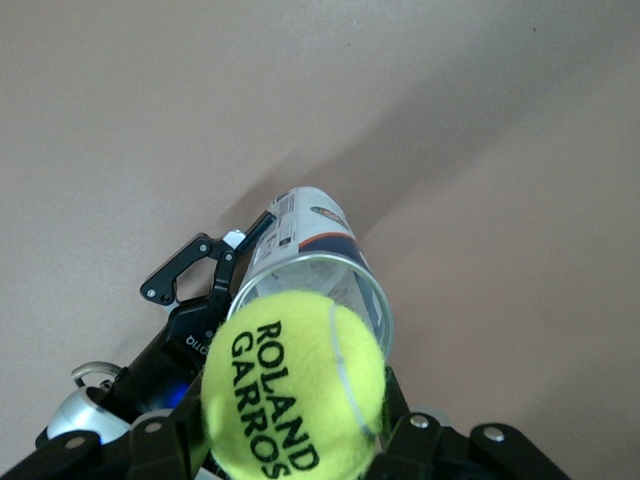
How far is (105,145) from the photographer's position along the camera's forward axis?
0.336 meters

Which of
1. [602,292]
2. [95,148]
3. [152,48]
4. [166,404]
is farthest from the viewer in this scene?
[602,292]

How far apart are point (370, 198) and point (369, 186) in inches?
0.45

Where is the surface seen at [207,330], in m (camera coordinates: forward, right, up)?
(0.274, -0.081, -0.063)

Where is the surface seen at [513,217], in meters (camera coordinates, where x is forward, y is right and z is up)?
(0.376, 0.187, 0.024)

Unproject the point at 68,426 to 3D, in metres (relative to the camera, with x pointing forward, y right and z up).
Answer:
(0.217, -0.144, -0.105)

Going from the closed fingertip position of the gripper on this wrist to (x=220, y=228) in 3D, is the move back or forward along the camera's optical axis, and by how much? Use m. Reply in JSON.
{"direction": "forward", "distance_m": 0.200}

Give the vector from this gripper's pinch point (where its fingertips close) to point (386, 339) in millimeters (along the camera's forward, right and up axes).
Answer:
(9, 39, 16)

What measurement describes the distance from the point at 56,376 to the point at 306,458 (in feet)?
1.334

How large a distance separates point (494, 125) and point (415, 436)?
1.043 feet

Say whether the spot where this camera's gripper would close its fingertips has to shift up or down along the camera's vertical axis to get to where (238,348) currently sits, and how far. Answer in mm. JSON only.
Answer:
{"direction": "up", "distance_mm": 26}

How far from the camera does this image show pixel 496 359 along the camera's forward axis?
425 millimetres

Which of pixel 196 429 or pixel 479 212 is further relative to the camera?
pixel 479 212

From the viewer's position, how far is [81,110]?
1.071 ft

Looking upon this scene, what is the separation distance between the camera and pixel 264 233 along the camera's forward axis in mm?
256

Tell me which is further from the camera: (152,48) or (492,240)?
(492,240)

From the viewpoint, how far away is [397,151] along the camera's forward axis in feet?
1.153

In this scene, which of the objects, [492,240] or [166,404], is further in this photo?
[492,240]

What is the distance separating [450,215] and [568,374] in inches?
9.41

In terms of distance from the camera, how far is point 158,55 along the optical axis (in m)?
0.317

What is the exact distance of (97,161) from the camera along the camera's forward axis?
0.339 metres

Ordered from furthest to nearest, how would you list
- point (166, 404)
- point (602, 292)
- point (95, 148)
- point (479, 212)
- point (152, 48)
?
point (602, 292) → point (479, 212) → point (95, 148) → point (152, 48) → point (166, 404)

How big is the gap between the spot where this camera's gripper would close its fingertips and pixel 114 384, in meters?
0.170

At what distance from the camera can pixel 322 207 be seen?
262 millimetres

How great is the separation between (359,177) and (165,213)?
0.596 ft

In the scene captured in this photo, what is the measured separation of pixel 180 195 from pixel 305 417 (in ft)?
0.941

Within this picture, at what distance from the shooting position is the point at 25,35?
30.8 centimetres
